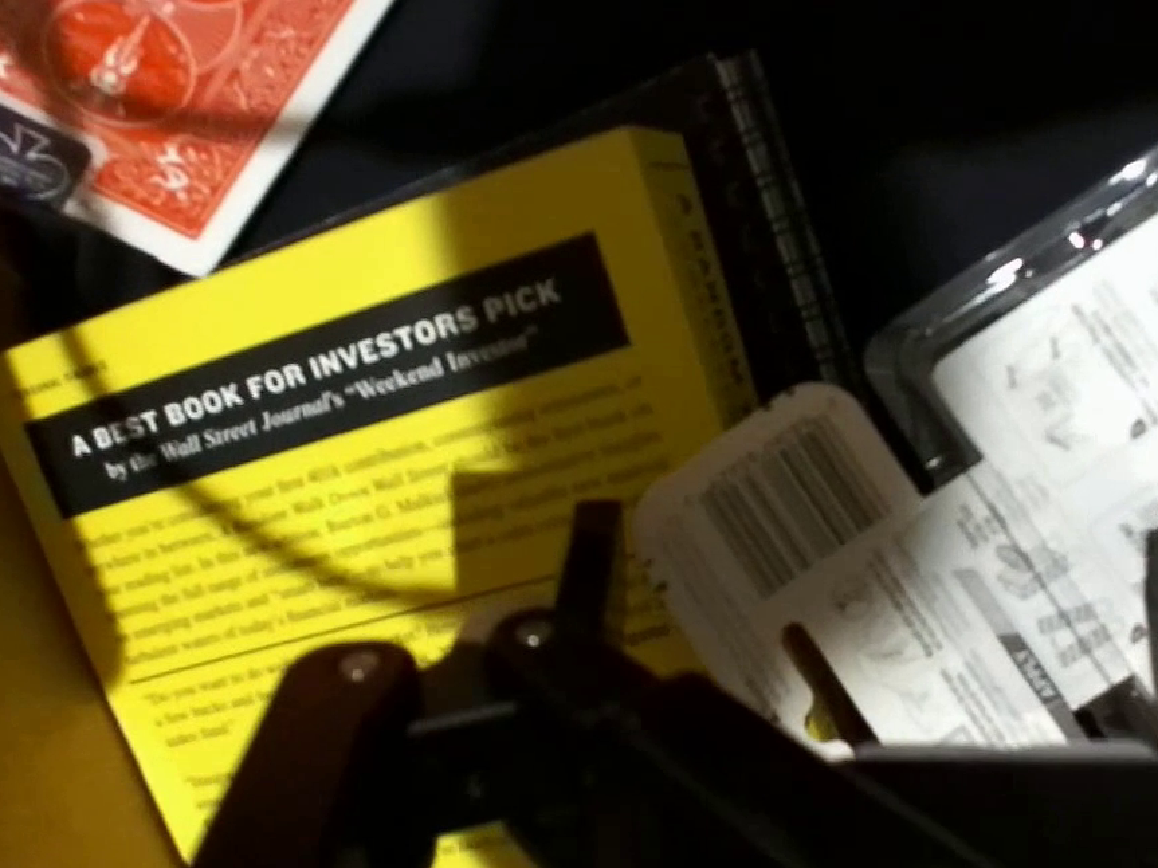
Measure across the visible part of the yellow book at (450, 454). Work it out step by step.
Physical span ≈ 14.3 cm
Edges: (71, 613), (737, 334)
Span in the image = √((737 - 71)² + (613 - 334)²) = 722 px
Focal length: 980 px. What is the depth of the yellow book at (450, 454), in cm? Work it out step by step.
Distance = focal length · physical span / span in the image = 980 · 14.3 / 722 = 19.4 cm
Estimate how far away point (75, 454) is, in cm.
19.0
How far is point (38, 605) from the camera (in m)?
0.19
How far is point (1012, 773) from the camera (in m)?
0.10
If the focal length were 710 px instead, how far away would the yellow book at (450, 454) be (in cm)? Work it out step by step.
Distance = focal length · physical span / span in the image = 710 · 14.3 / 722 = 14.1 cm
